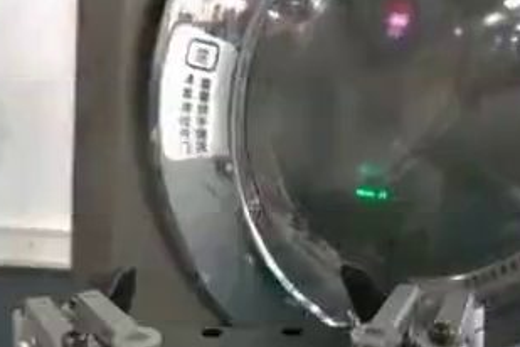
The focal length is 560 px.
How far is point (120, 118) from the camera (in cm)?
47.4
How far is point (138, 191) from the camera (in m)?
0.490
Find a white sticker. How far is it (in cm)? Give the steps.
Pixel: (189, 93)
Edge pixels: (191, 159), (200, 29)
Size in pixels = √((200 - 191)² + (159 - 29)²) = 130 px
True size ≈ 10.2 cm
Depth = focal length × true size / size in pixels = 560 × 10.2 / 130 = 43.9 cm
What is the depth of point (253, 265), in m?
0.482
